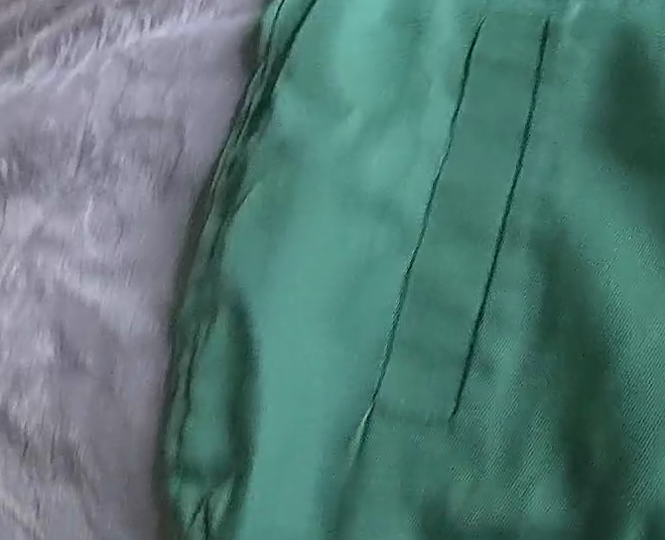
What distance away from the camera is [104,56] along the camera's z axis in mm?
296

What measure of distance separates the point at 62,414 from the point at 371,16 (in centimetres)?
17.4

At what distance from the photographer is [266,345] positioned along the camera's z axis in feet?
0.529

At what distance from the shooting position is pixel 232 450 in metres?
0.149

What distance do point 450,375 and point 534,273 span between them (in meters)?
0.034

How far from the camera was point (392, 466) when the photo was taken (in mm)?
137

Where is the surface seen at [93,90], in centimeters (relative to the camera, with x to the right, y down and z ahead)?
(-12.1, -9.3, 28.1)

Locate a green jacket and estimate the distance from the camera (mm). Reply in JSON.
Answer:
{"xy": [637, 306], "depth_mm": 132}

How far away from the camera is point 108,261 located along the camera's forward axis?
8.68 inches

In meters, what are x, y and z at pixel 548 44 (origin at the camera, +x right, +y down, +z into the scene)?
(0.065, -0.077, 0.184)

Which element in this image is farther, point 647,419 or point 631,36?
point 631,36

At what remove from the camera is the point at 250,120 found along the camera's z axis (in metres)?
0.207

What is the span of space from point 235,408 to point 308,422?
0.065 ft

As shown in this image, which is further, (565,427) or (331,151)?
(331,151)

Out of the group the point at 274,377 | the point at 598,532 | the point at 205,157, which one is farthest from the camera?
the point at 205,157

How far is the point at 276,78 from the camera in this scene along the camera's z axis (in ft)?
0.691

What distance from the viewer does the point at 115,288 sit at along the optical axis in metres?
0.214
